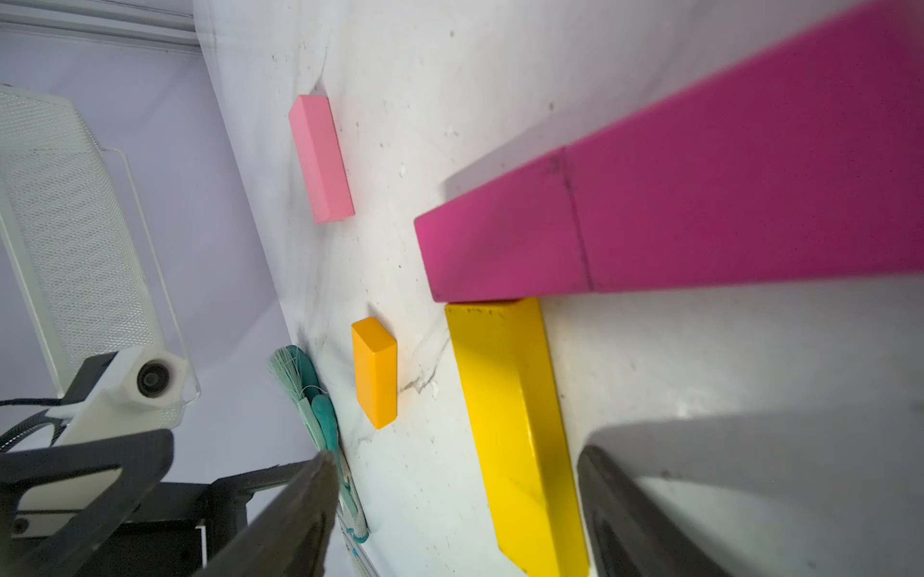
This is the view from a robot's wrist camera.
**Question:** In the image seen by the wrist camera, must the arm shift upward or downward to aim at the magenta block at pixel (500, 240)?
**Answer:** Up.

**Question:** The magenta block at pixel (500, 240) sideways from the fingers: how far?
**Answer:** Roughly 1.1 centimeters to the right.

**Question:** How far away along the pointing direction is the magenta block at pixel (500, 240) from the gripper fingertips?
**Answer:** 1.8 centimeters from the fingertips.

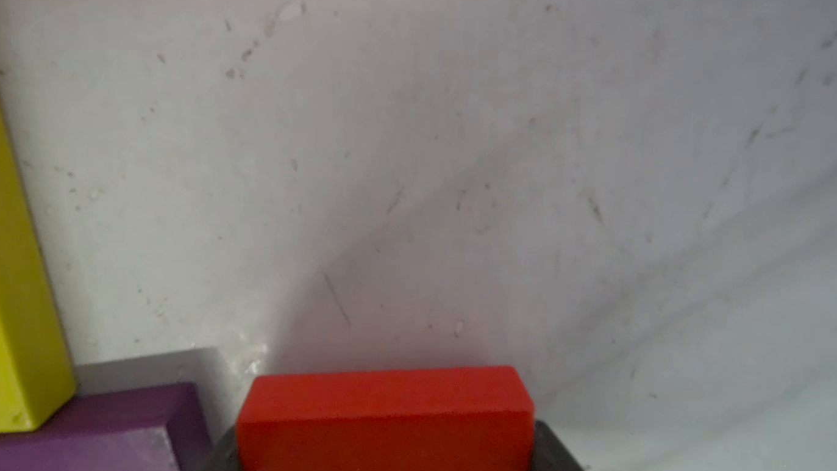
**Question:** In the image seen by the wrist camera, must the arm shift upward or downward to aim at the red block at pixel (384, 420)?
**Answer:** Up.

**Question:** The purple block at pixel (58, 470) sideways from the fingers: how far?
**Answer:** Roughly 7.6 centimeters to the left.

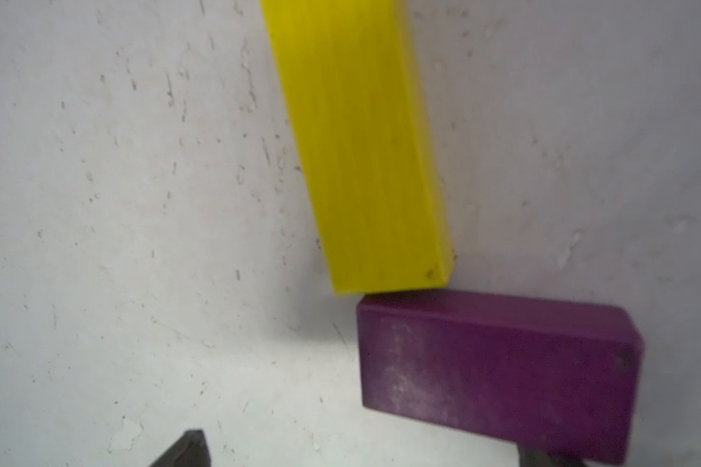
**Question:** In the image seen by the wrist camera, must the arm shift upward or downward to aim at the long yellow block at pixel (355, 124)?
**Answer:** Up.

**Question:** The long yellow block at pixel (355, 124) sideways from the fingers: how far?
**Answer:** Roughly 0.2 centimeters to the left.

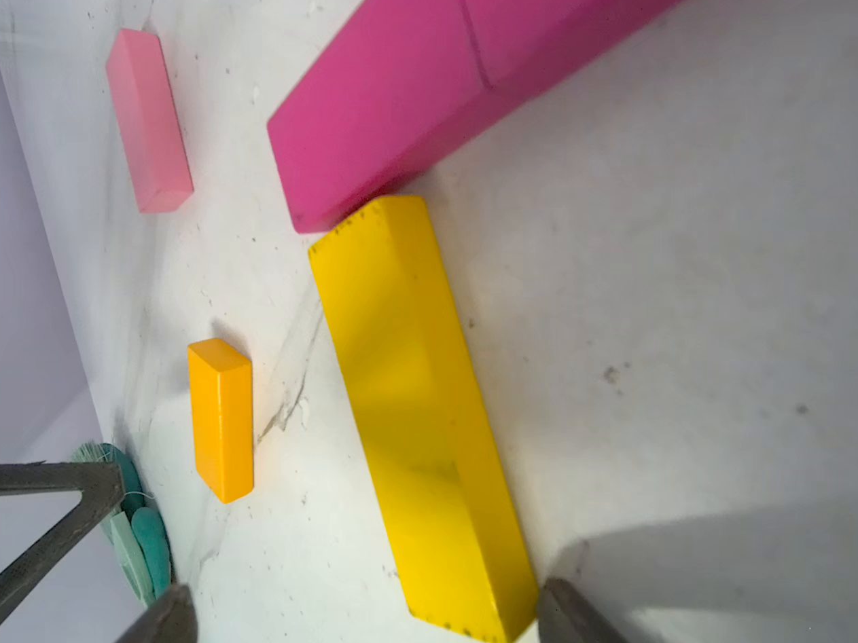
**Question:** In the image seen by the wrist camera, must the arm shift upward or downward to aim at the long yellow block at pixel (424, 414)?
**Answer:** Up.

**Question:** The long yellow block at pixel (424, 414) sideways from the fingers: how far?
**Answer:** Roughly 1.3 centimeters to the right.

